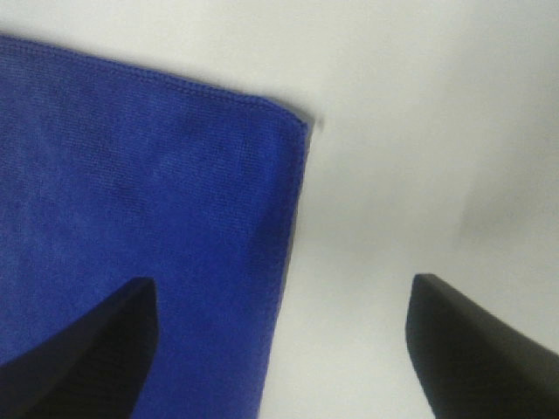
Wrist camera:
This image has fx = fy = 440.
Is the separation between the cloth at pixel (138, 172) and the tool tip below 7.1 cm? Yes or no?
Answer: no
